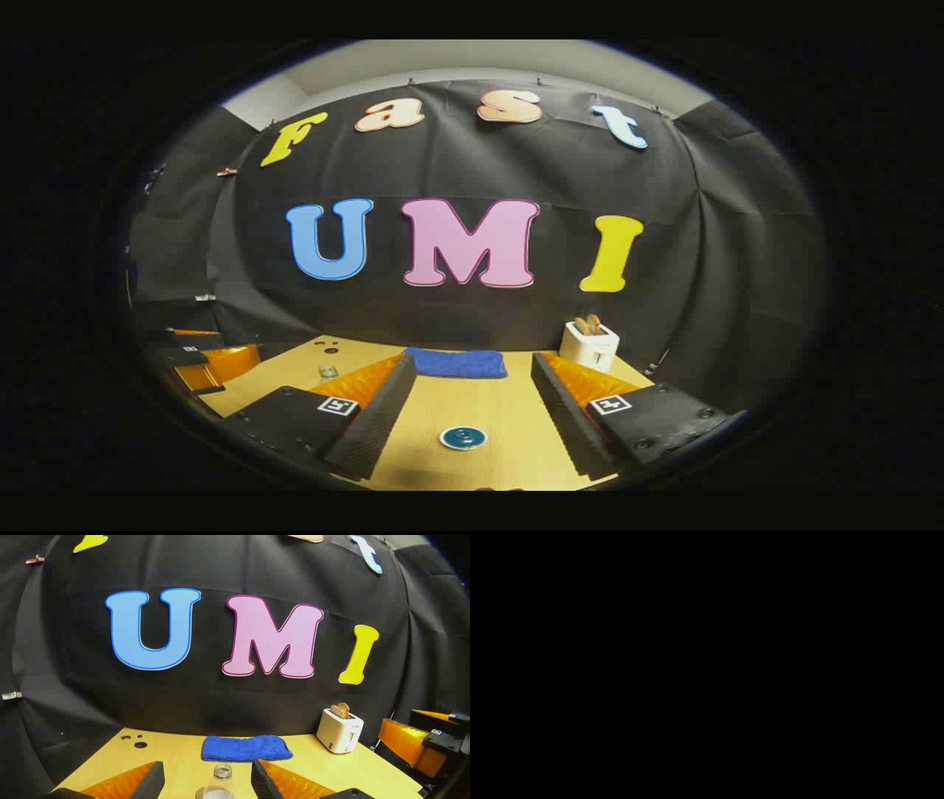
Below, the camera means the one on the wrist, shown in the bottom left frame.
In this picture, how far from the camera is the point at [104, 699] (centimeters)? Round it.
59
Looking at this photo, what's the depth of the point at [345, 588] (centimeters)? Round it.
65
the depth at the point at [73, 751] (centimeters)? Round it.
47
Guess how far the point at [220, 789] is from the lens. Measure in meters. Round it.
0.25
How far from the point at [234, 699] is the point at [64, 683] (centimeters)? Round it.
70
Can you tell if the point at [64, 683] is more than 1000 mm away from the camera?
No.
